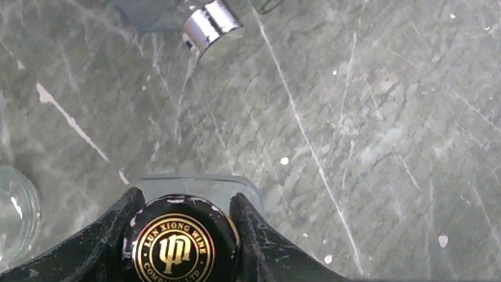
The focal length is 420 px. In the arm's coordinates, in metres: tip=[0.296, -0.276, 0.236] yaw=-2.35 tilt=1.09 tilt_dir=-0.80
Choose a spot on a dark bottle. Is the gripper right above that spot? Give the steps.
Dark bottle: pixel (181, 238)
Where the gripper would land: (190, 198)
Error right in the image ≈ -0.002 m
Error up in the image ≈ -0.013 m
Image right, in the arm's axes = (cos(yaw), sin(yaw)) = (cos(-2.35), sin(-2.35)) = (-0.703, -0.711)
Image up, in the arm's axes = (-sin(yaw), cos(yaw)) = (0.711, -0.703)
Move = error right × image right + error up × image up = -0.002 × (-0.703, -0.711) + (-0.013) × (0.711, -0.703) = (-0.008, 0.011) m
Target = tip + move = (0.296, -0.276) + (-0.008, 0.011) = (0.288, -0.265) m
Distance to move = √((-0.008)² + 0.011²) = 0.014 m
Lined up (within 0.02 m)? 0.014 < 0.02, so yes
